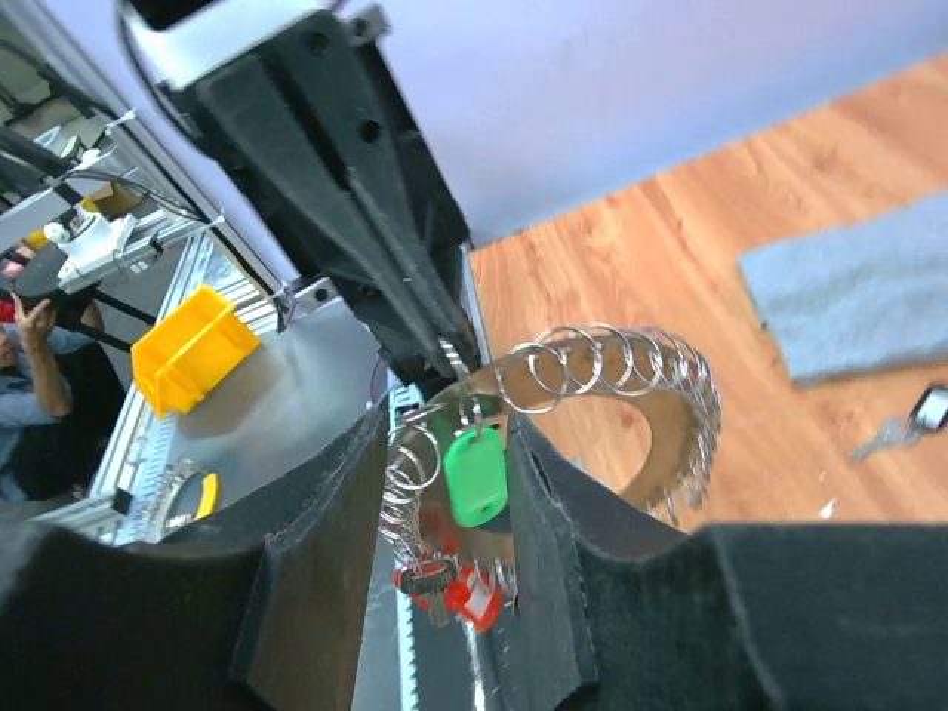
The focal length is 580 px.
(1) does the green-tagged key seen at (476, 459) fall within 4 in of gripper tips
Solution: yes
